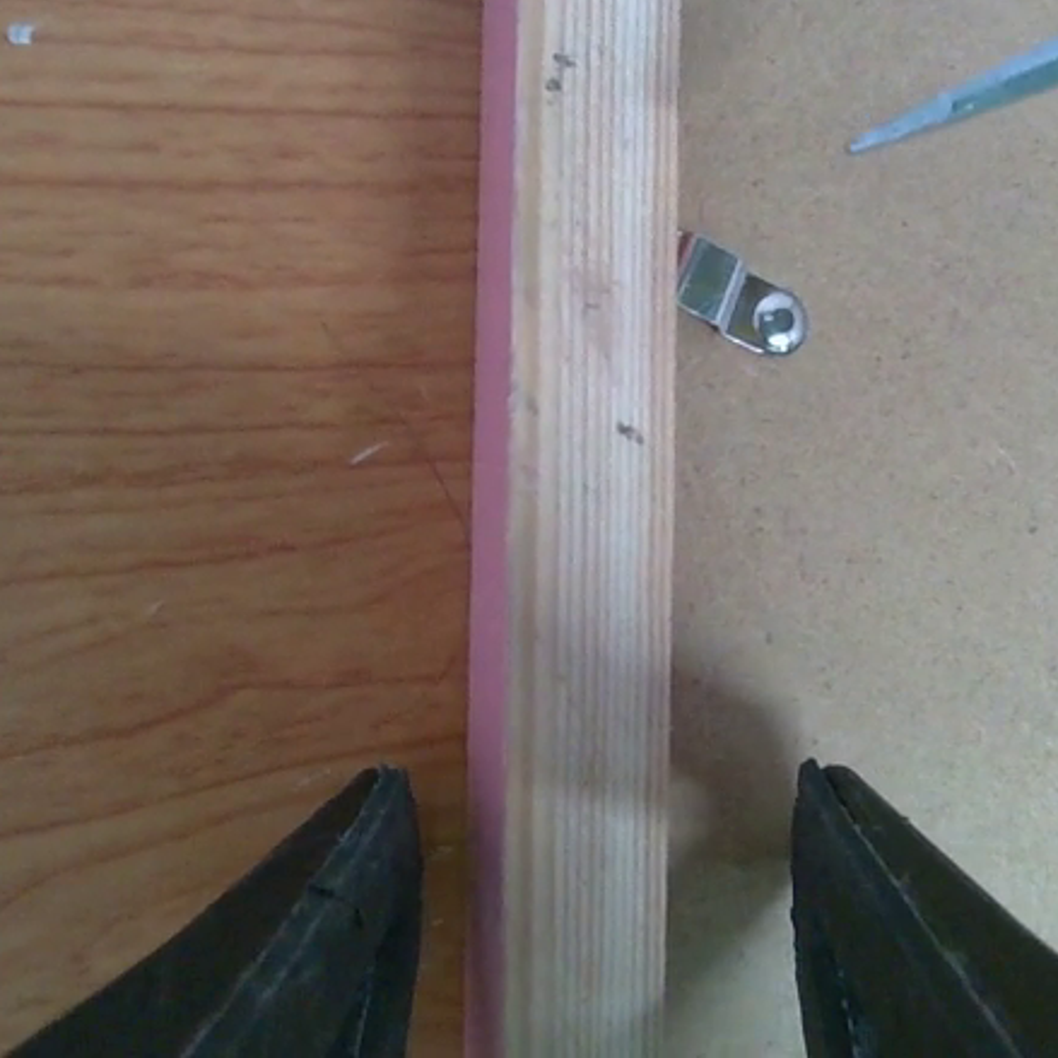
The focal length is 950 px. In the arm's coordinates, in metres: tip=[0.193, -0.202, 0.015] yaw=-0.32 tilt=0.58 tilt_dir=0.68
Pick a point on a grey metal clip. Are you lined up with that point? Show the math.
Grey metal clip: pixel (753, 312)
Spot straight below the gripper: (605, 827)
Offset right in the image ≈ 0.018 m
Offset up in the image ≈ 0.053 m
Image right, in the arm's axes = (cos(yaw), sin(yaw)) = (cos(-0.32), sin(-0.32)) = (0.949, -0.315)
Image up, in the arm's axes = (-sin(yaw), cos(yaw)) = (0.315, 0.949)
Move = offset right × image right + offset up × image up = 0.018 × (0.949, -0.315) + 0.053 × (0.315, 0.949) = (0.034, 0.045) m
Target = tip + move = (0.193, -0.202) + (0.034, 0.045) = (0.227, -0.157) m
Distance to move = √(0.034² + 0.045²) = 0.056 m
Lined up (within 0.02 m)? 0.056 ≥ 0.02, so no
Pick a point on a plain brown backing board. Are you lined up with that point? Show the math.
Plain brown backing board: pixel (1025, 541)
Spot straight below the gripper: (605, 827)
Offset right in the image ≈ 0.053 m
Offset up in the image ≈ 0.028 m
Image right, in the arm's axes = (cos(yaw), sin(yaw)) = (cos(-0.32), sin(-0.32)) = (0.949, -0.315)
Image up, in the arm's axes = (-sin(yaw), cos(yaw)) = (0.315, 0.949)
Move = offset right × image right + offset up × image up = 0.053 × (0.949, -0.315) + 0.028 × (0.315, 0.949) = (0.059, 0.010) m
Target = tip + move = (0.193, -0.202) + (0.059, 0.010) = (0.252, -0.192) m
Distance to move = √(0.059² + 0.010²) = 0.060 m
Lined up (within 0.02 m)? 0.060 ≥ 0.02, so no
